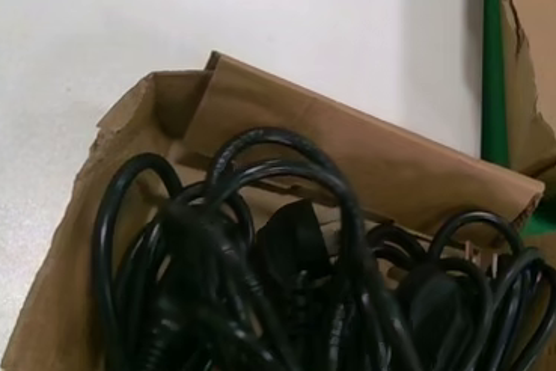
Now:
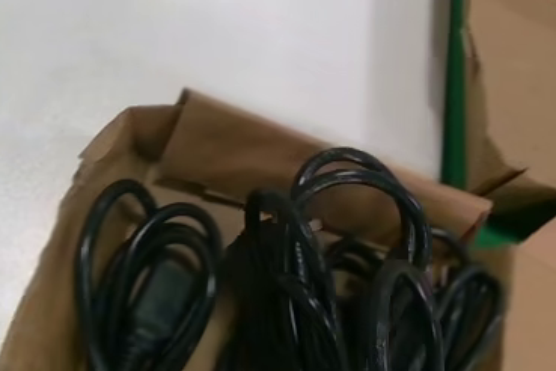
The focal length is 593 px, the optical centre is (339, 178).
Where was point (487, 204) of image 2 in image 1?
[539, 186]
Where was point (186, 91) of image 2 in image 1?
[215, 55]
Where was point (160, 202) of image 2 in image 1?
[185, 180]
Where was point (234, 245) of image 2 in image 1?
[266, 228]
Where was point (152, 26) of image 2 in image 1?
out of view
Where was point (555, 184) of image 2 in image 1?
out of view
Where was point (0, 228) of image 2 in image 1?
[7, 209]
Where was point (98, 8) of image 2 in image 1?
out of view
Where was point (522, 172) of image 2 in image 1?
out of view
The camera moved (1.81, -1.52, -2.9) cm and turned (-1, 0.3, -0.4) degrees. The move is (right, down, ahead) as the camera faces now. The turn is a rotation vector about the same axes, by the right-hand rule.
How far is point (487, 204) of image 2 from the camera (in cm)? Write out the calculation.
In image 1: (539, 186)
Lens distortion: small
Corrected for the turn = (539, 186) rotated by (1, -0.3, 0.4) degrees = (536, 177)
Disparity in x = 536 - 487 = 49 px
Pixels from centre = 536 - 339 = 197 px
Depth = (focal length · move right - pixels from centre · move ahead) / disparity = (593 · 1.81 - 197 · (-2.9)) / 49 = (1073.33 - (-571.3)) / 49 = 1644.63 / 49 = 33.6 cm
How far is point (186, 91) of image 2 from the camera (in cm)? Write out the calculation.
In image 1: (215, 55)
Lens distortion: small
Corrected for the turn = (215, 55) rotated by (1, -0.3, 0.4) degrees = (212, 43)
Disparity in y = 43 - 91 = -48 px
Pixels from centre = 43 - 178 = -135 px
Depth = (focal length · move down - pixels from centre · move ahead) / disparity = (593 · (-1.52) - (-135) · (-2.9)) / (-48) = (-901.36 - 391.5) / (-48) = -1292.86 / (-48) = 26.9 cm
